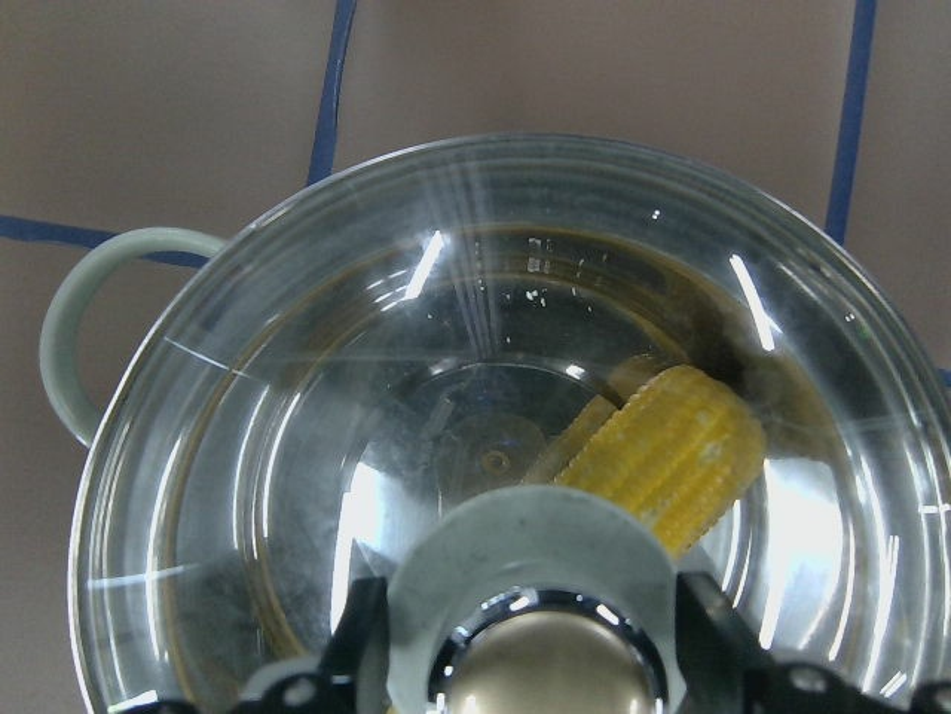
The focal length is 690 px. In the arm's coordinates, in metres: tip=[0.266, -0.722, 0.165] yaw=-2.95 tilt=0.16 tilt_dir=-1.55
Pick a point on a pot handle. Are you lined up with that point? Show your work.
Pot handle: at (70, 402)
Going straight down, the gripper lands at: (529, 606)
Error right in the image: about -0.125 m
Error up in the image: about 0.050 m
Image right, in the arm's axes = (cos(yaw), sin(yaw)) = (cos(-2.95), sin(-2.95)) = (-0.982, -0.190)
Image up, in the arm's axes = (-sin(yaw), cos(yaw)) = (0.190, -0.982)
Move = error right * image right + error up * image up = -0.125 * (-0.982, -0.190) + 0.050 * (0.190, -0.982) = (0.132, -0.025) m
New position = tip + move = (0.266, -0.722) + (0.132, -0.025) = (0.398, -0.747) m
Distance to move = sqrt(0.132^2 + (-0.025)^2) = 0.134 m
Lined up (within 0.02 m)? 0.134 >= 0.02, so no
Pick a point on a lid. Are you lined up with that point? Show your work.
Lid: at (378, 357)
Going straight down, the gripper lands at: (529, 606)
Error right in the image: about -0.046 m
Error up in the image: about 0.063 m
Image right, in the arm's axes = (cos(yaw), sin(yaw)) = (cos(-2.95), sin(-2.95)) = (-0.982, -0.190)
Image up, in the arm's axes = (-sin(yaw), cos(yaw)) = (0.190, -0.982)
Move = error right * image right + error up * image up = -0.046 * (-0.982, -0.190) + 0.063 * (0.190, -0.982) = (0.057, -0.053) m
New position = tip + move = (0.266, -0.722) + (0.057, -0.053) = (0.323, -0.775) m
Distance to move = sqrt(0.057^2 + (-0.053)^2) = 0.078 m
Lined up (within 0.02 m)? 0.078 >= 0.02, so no
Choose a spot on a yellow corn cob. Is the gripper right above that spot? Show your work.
Yellow corn cob: at (681, 452)
Going straight down, the gripper lands at: (529, 606)
Error right in the image: about 0.057 m
Error up in the image: about 0.028 m
Image right, in the arm's axes = (cos(yaw), sin(yaw)) = (cos(-2.95), sin(-2.95)) = (-0.982, -0.190)
Image up, in the arm's axes = (-sin(yaw), cos(yaw)) = (0.190, -0.982)
Move = error right * image right + error up * image up = 0.057 * (-0.982, -0.190) + 0.028 * (0.190, -0.982) = (-0.051, -0.038) m
New position = tip + move = (0.266, -0.722) + (-0.051, -0.038) = (0.215, -0.760) m
Distance to move = sqrt((-0.051)^2 + (-0.038)^2) = 0.064 m
Lined up (within 0.02 m)? 0.064 >= 0.02, so no
